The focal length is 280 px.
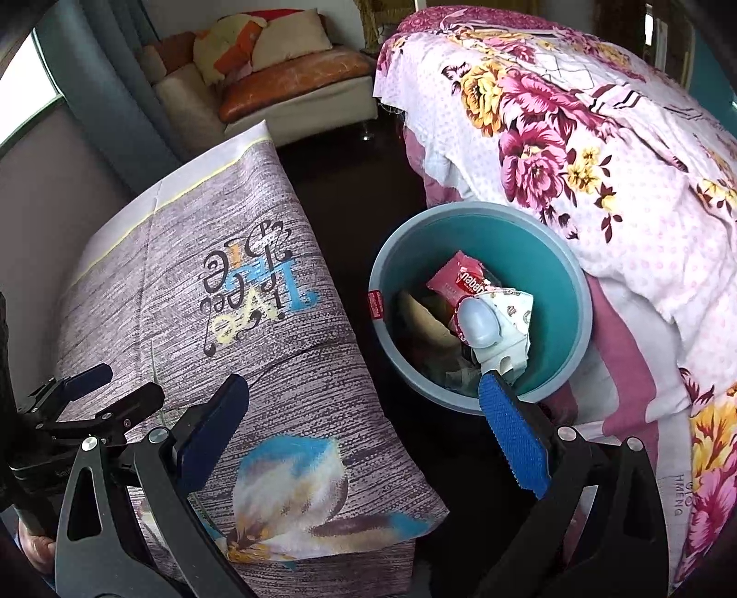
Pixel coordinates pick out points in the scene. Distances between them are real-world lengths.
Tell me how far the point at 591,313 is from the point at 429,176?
448 millimetres

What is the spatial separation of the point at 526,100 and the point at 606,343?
29.1cm

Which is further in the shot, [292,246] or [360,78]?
[360,78]

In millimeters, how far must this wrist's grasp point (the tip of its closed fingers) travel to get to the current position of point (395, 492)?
97

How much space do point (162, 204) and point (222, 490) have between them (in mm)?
423

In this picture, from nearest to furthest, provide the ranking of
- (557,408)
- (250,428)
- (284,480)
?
1. (284,480)
2. (250,428)
3. (557,408)

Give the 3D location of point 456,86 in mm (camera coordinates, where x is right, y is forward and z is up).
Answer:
(145, 336, 327)

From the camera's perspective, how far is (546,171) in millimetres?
242

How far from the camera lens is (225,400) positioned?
8.7cm

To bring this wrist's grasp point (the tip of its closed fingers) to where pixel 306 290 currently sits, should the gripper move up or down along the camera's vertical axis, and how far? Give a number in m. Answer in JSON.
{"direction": "up", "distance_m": 0.041}

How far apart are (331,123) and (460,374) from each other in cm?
111.7

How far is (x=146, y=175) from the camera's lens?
2.368ft

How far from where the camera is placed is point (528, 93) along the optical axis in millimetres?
234

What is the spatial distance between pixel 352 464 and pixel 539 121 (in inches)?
14.54

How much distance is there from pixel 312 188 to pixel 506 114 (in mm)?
940

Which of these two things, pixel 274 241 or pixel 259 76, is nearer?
pixel 274 241

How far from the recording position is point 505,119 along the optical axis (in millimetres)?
271

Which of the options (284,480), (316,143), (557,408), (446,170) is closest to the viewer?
(284,480)

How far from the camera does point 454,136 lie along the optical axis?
1.294 feet

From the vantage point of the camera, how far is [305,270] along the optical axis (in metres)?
0.235

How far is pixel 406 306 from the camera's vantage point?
12.76 inches

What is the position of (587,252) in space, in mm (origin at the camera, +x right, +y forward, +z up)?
(221, 213, 43)

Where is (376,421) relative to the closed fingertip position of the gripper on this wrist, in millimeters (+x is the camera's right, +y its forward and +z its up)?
(7, 49, -48)

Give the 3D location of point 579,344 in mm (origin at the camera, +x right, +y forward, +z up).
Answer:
(202, 208, -46)

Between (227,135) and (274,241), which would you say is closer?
(274,241)

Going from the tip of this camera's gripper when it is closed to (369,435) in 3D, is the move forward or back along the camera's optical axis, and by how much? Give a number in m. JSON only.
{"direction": "forward", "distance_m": 0.039}

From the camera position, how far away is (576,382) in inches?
11.68
